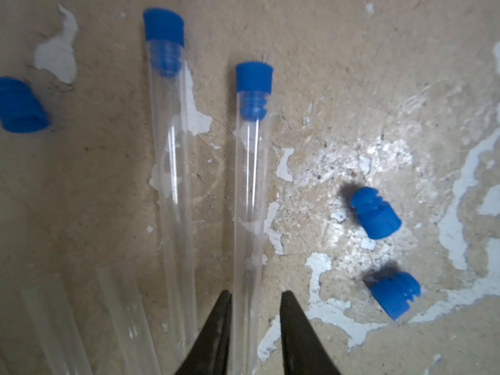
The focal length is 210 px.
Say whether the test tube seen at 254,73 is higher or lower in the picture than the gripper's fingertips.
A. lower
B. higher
B

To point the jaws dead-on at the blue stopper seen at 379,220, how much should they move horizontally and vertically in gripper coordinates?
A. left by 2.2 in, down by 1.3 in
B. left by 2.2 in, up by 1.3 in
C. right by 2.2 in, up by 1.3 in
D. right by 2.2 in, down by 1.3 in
C

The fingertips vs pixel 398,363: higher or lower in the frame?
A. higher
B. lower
A

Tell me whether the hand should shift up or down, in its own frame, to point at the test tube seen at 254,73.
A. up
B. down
A

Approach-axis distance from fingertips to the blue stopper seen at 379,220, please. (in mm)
15 mm

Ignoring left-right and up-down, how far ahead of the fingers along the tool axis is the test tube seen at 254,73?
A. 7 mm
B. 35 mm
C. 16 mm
B

